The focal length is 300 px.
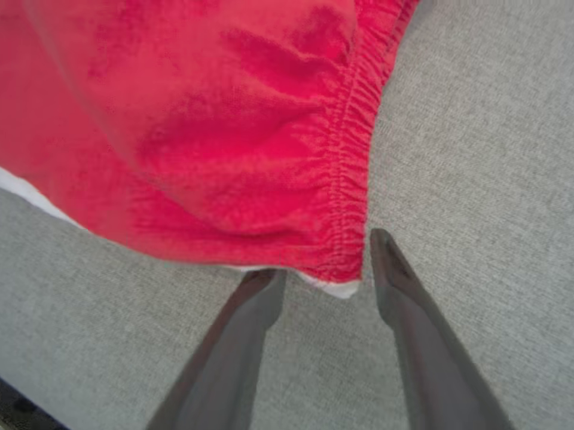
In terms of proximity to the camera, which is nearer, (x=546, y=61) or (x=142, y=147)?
(x=142, y=147)

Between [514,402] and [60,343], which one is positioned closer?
[514,402]

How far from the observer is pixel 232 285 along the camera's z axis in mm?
125

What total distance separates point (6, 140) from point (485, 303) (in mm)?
222

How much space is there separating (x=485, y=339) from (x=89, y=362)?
17.1 centimetres

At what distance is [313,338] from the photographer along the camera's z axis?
0.392ft

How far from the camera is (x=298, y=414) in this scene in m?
0.119

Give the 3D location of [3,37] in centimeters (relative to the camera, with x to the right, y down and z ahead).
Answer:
(-14.2, -8.9, 15.1)

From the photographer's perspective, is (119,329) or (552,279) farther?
(119,329)

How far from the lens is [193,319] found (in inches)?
5.02

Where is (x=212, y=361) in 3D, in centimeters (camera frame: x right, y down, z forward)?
(-1.6, 3.2, 6.6)

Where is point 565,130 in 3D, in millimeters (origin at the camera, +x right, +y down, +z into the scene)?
(125, -38, 117)

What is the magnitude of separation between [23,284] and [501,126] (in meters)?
0.230

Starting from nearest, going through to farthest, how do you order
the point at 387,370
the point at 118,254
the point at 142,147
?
the point at 142,147
the point at 387,370
the point at 118,254

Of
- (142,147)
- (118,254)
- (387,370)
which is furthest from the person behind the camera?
(118,254)

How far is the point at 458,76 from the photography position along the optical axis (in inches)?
4.94

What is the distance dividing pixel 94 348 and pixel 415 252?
0.481 ft

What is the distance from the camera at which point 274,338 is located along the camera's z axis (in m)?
0.122

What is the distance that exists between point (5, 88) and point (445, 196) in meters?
0.211

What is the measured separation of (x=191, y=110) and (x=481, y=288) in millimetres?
125

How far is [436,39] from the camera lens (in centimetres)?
12.9

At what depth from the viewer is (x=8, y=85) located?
14.8cm

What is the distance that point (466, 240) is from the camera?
0.378ft
